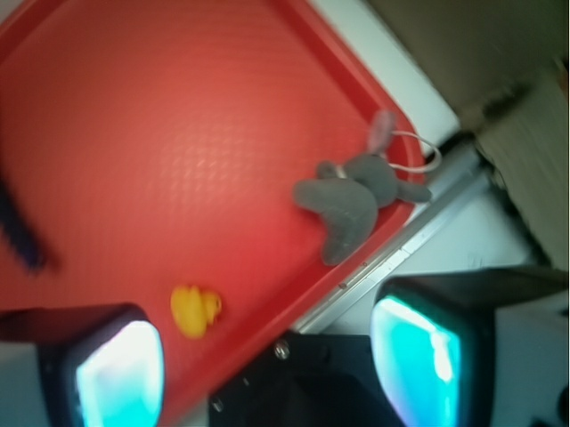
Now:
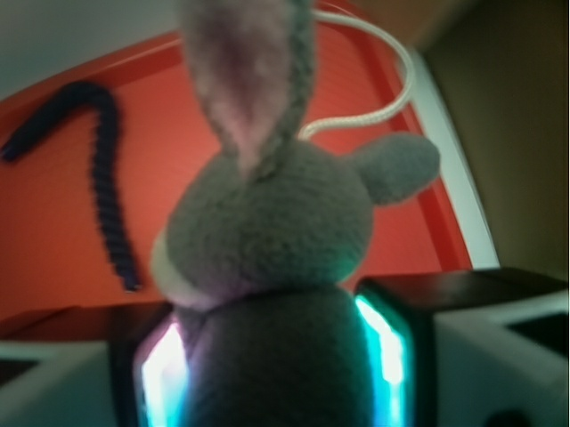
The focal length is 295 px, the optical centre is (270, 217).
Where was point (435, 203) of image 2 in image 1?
[342, 68]
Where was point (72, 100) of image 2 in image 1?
out of view
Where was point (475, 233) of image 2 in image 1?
[408, 91]
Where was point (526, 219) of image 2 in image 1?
[454, 47]
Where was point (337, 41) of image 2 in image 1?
out of view
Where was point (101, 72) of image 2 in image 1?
out of view
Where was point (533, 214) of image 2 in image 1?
[457, 37]
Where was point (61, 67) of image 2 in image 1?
out of view
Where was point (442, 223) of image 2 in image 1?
[359, 88]
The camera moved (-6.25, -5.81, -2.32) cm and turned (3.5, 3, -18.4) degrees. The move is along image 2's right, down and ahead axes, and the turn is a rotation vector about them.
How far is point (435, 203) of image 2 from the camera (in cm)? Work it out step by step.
In image 1: (342, 68)
Lens distortion: small
Corrected for the turn = (342, 68) rotated by (-3.5, -3, 18.4) degrees = (363, 118)
Parallax in y = 118 - 203 = -85 px
Pixels from centre = 118 - 217 = -99 px
Depth = (focal length * move down - pixels from centre * move ahead) / parallax = (295 * (-5.81) - (-99) * (-2.32)) / (-85) = (-1713.95 - 229.68) / (-85) = -1943.63 / (-85) = 22.9 cm
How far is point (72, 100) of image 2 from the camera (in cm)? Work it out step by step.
In image 1: out of view, so can't triangulate
Depth: about 20.5 cm
